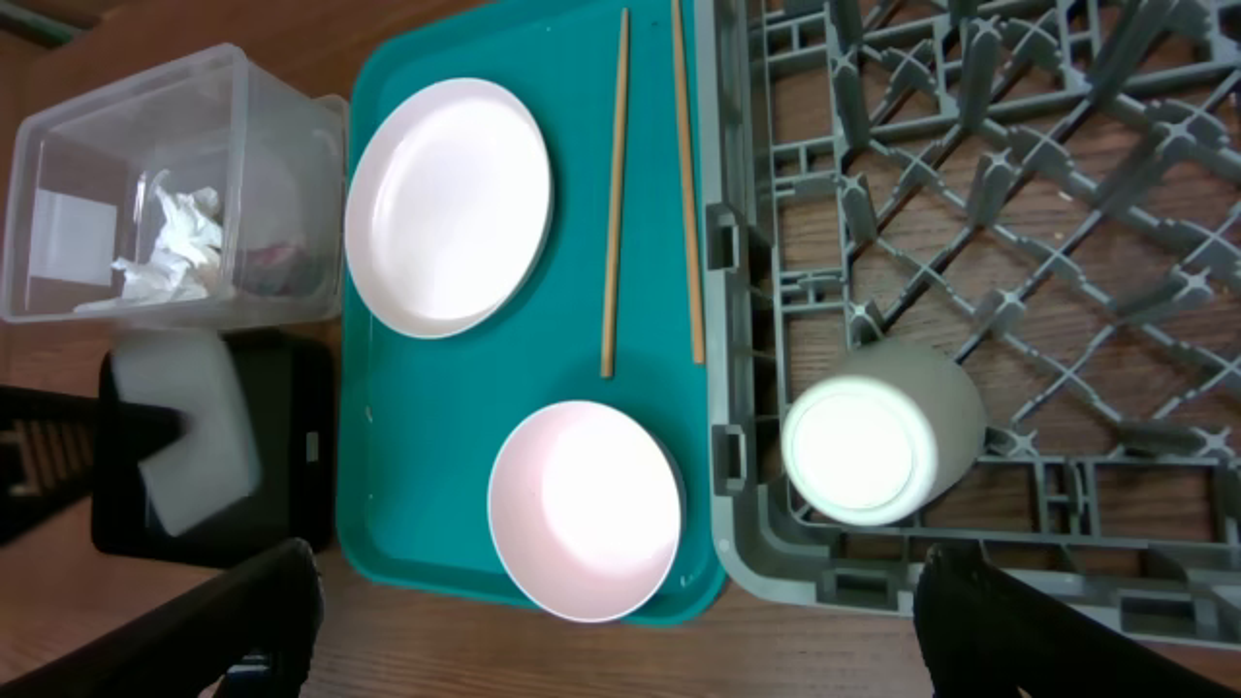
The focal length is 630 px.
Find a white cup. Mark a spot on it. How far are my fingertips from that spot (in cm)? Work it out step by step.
Where the fingertips would meet: at (613, 577), depth ≈ 9.5 cm
White cup: at (885, 427), depth ≈ 22.2 cm
Forward = object depth - fingertip depth = 22.2 - 9.5 = 12.7 cm
Right of the fingertips ≈ 9.6 cm
Down from the fingertips ≈ -0.6 cm
Total distance = √(forward² + right² + down²) = √(12.7² + 9.6² + (-0.6)²) = 15.9 cm
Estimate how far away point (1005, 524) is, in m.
0.295
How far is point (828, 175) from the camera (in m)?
0.326
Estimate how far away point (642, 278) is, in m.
0.390
